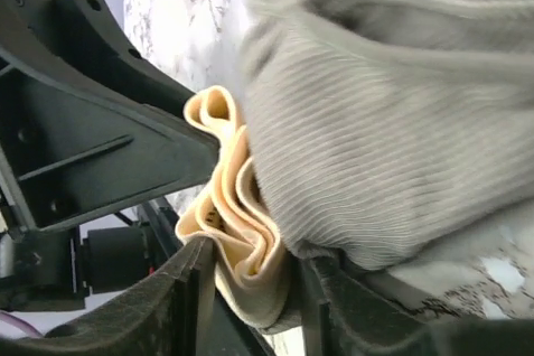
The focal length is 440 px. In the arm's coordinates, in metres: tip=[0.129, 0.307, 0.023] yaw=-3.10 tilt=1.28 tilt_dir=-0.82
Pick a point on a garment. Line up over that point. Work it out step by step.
Garment: pixel (230, 214)
Going straight down, the gripper lands at: (257, 249)
Error right in the image ~ 0.004 m
Error up in the image ~ 0.013 m
Image right, in the arm's axes = (cos(yaw), sin(yaw)) = (cos(-3.10), sin(-3.10)) = (-0.999, -0.042)
Image up, in the arm's axes = (-sin(yaw), cos(yaw)) = (0.042, -0.999)
Move = error right * image right + error up * image up = 0.004 * (-0.999, -0.042) + 0.013 * (0.042, -0.999) = (-0.003, -0.013) m
Target = tip + move = (0.129, 0.307) + (-0.003, -0.013) = (0.126, 0.294) m
Distance to move = sqrt((-0.003)**2 + (-0.013)**2) = 0.013 m
Lined up already (within 0.02 m)? 0.013 < 0.02, so yes
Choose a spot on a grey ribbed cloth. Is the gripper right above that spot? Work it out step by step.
Grey ribbed cloth: pixel (431, 89)
Going straight down, the gripper lands at: (257, 249)
Error right in the image ~ 0.073 m
Error up in the image ~ 0.042 m
Image right, in the arm's axes = (cos(yaw), sin(yaw)) = (cos(-3.10), sin(-3.10)) = (-0.999, -0.042)
Image up, in the arm's axes = (-sin(yaw), cos(yaw)) = (0.042, -0.999)
Move = error right * image right + error up * image up = 0.073 * (-0.999, -0.042) + 0.042 * (0.042, -0.999) = (-0.071, -0.045) m
Target = tip + move = (0.129, 0.307) + (-0.071, -0.045) = (0.058, 0.262) m
Distance to move = sqrt((-0.071)**2 + (-0.045)**2) = 0.084 m
Lined up (within 0.02 m)? 0.084 >= 0.02, so no
